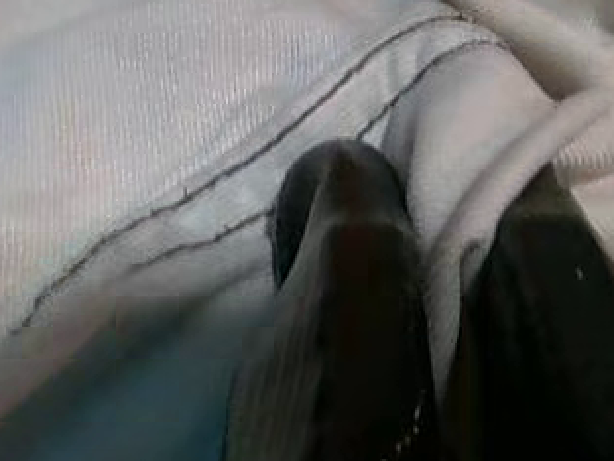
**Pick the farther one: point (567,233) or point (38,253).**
point (38,253)

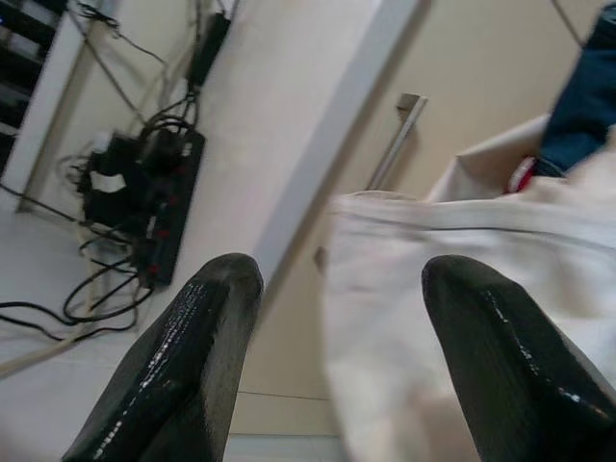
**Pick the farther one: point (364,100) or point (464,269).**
point (364,100)

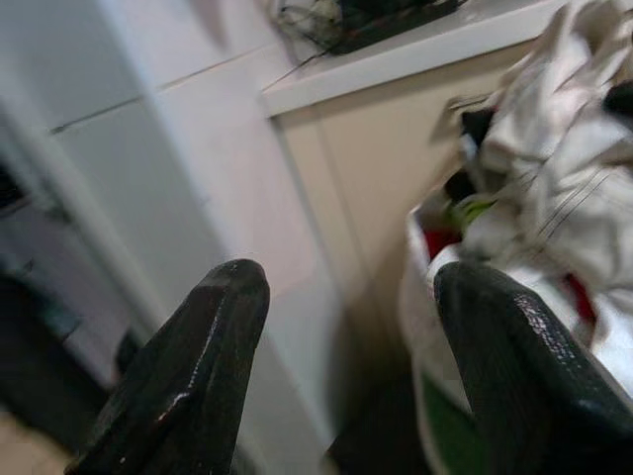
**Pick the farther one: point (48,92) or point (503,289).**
point (48,92)

